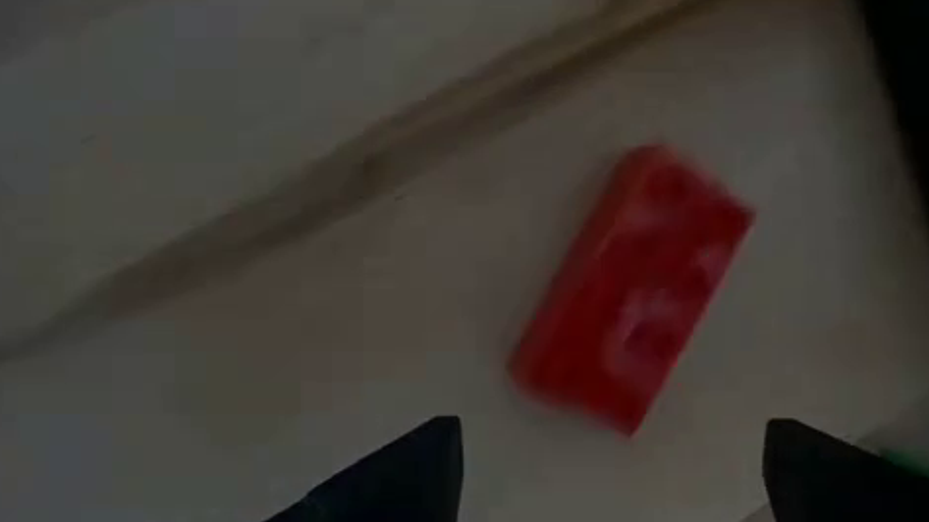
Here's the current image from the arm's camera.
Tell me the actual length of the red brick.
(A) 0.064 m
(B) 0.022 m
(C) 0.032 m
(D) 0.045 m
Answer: A
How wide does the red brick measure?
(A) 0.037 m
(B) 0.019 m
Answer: A
